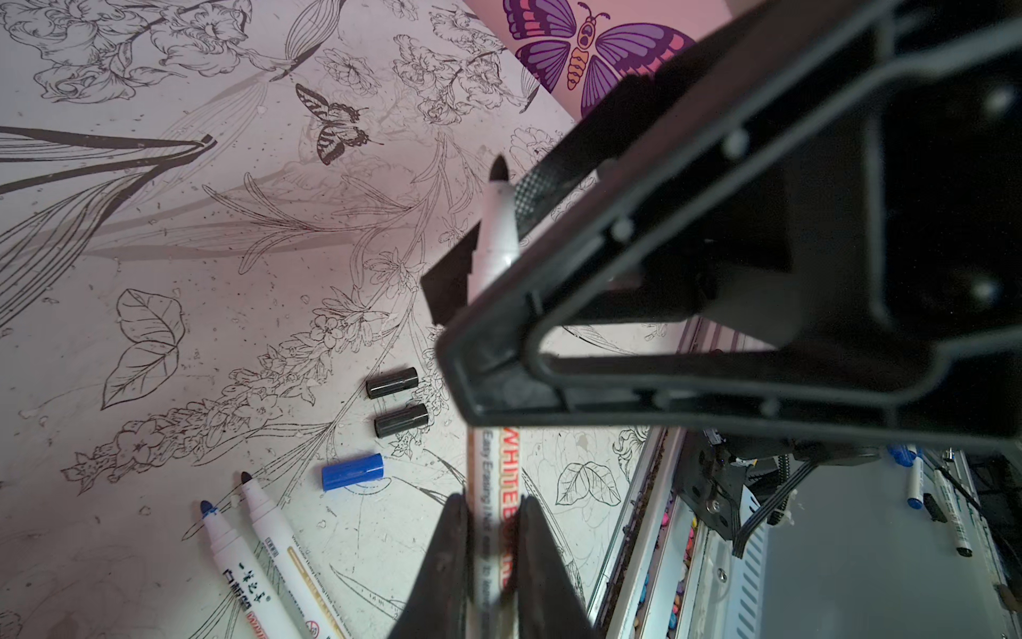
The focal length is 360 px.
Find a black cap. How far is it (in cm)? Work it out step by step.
Location: (410, 418)
Endpoints: (375, 428), (427, 413)
Apparent size = sqrt((427 - 375)**2 + (428 - 413)**2) = 54 px
Real size ~ 3.5 cm
Depth = focal length * real size / apparent size = 360 * 3.5 / 54 = 23.3 cm
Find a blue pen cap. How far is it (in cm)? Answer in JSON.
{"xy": [356, 471], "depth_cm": 21.4}
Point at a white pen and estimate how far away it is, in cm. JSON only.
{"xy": [495, 496], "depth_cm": 8.2}
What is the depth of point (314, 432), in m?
0.223
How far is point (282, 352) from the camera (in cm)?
23.4
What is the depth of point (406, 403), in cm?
25.6
